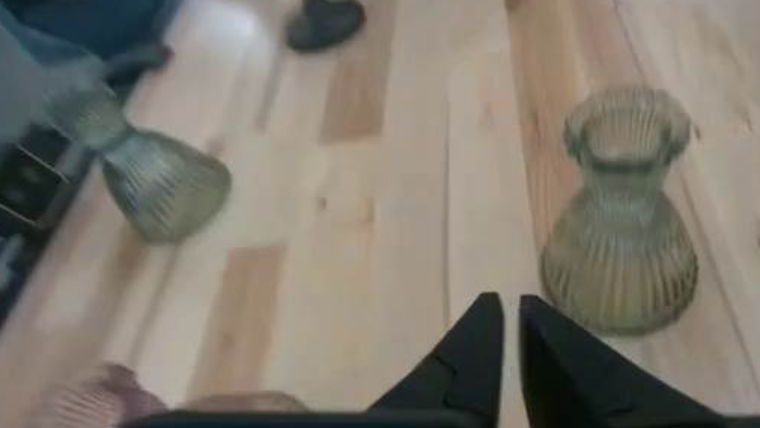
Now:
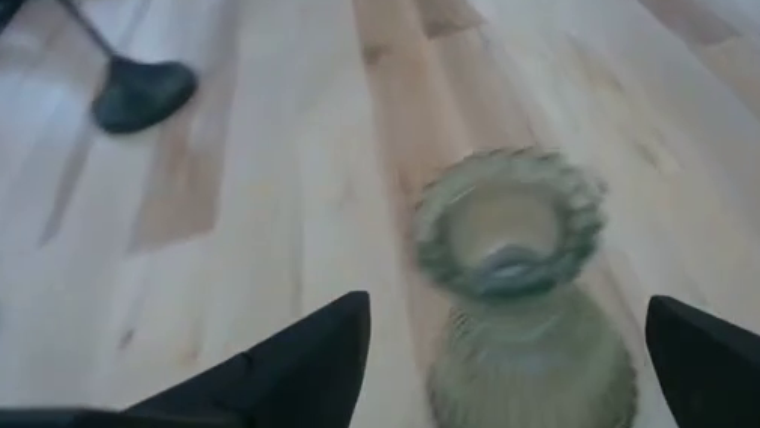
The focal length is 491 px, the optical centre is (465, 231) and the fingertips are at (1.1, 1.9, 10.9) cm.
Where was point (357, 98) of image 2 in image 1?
[498, 41]
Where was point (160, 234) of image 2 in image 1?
[341, 132]
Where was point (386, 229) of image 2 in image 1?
[517, 149]
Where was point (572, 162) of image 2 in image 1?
[678, 102]
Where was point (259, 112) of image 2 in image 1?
[415, 45]
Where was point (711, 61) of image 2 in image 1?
out of view
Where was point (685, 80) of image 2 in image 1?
out of view
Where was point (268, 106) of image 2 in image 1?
[423, 40]
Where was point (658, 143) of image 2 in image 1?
[754, 106]
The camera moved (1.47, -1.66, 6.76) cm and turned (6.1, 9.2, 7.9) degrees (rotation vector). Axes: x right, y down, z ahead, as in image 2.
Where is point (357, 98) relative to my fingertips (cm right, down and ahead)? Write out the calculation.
Match in image 1: (498, 41)
Lens distortion: small
Corrected for the turn = (498, 41) rotated by (-6.1, -9.2, -7.9) degrees = (397, 101)
Disparity in x = 397 - 357 = 40 px
Pixels from centre = 397 - 465 = -68 px
Depth = (focal length * move right - pixels from centre * move ahead) / disparity = (491 * 1.47 - (-68) * 6.76) / 40 = (721.77 - (-459.68)) / 40 = 1181.45 / 40 = 29.5 cm
Right of the camera = (x - centre x) * depth / focal length = (357 - 465) * 29.5 / 491 = -6.5 cm
Down from the camera = (y - centre y) * depth / focal length = (98 - 231) * 29.5 / 491 = -8.0 cm
From the fingertips = (right, down, depth) - fingertips = (-6.5, -8.0, 29.5) - (1.1, 1.9, 10.9) = (-7.6, -9.9, 18.6) cm
If I closed now, would that point be between the fingertips? no
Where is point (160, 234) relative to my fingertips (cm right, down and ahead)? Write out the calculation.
Match in image 1: (341, 132)
Lens distortion: small
Corrected for the turn = (341, 132) rotated by (-6.1, -9.2, -7.9) degrees = (246, 206)
Disparity in x = 246 - 160 = 86 px
Pixels from centre = 246 - 465 = -219 px
Depth = (focal length * move right - pixels from centre * move ahead) / disparity = (491 * 1.47 - (-219) * 6.76) / 86 = (721.77 - (-1480.44)) / 86 = 2202.21 / 86 = 25.6 cm
Right of the camera = (x - centre x) * depth / focal length = (160 - 465) * 25.6 / 491 = -15.9 cm
Down from the camera = (y - centre y) * depth / focal length = (234 - 231) * 25.6 / 491 = 0.2 cm
From the fingertips = (right, down, depth) - fingertips = (-15.9, 0.2, 25.6) - (1.1, 1.9, 10.9) = (-17.0, -1.7, 14.7) cm
If I closed now, would that point be between the fingertips? no
